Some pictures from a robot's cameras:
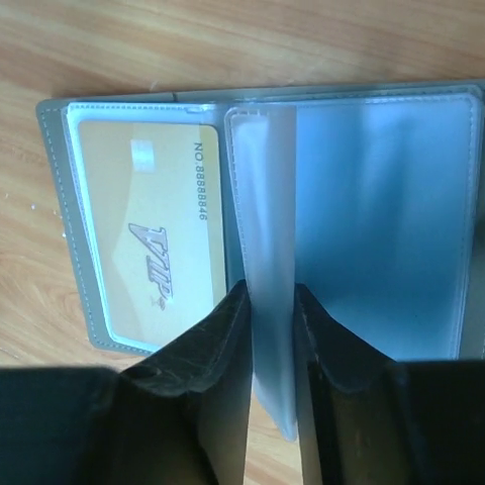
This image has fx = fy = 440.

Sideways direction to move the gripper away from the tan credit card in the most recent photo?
Right.
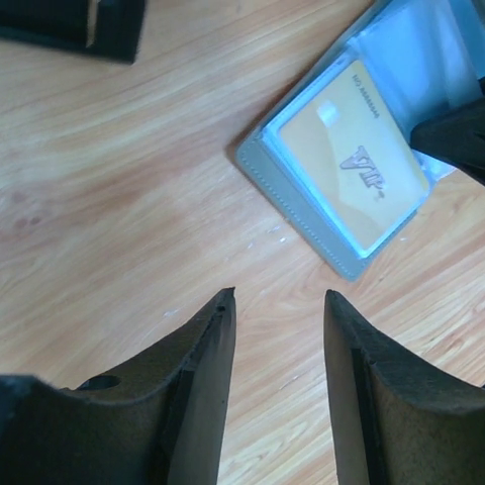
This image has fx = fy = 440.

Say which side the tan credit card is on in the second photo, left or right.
Right.
